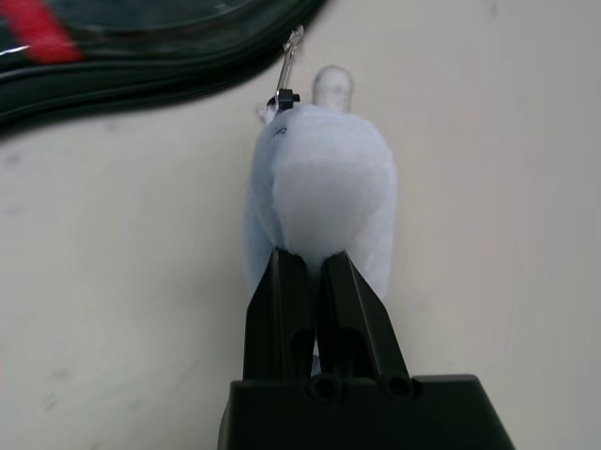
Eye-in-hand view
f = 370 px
Let me check the distance from the point at (x=116, y=19) to the point at (x=140, y=66). Give it in centimeters. Round it. Return JSON. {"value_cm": 2}
What's the as-the-crow-flies distance from the point at (x=163, y=115) to the point at (x=76, y=63) (centimeters)? Round it. Return JSON. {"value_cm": 4}
Depth of the point at (x=140, y=66) from the viewer (centimeters)? Round it. Return JSON. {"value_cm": 16}
How far does the camera sit from the point at (x=117, y=67) (centimeters)? Round it. Return JSON. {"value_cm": 16}
How far away does the point at (x=76, y=63) sit from the point where this was shot (centimeters)? Round it. Return JSON. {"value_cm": 16}
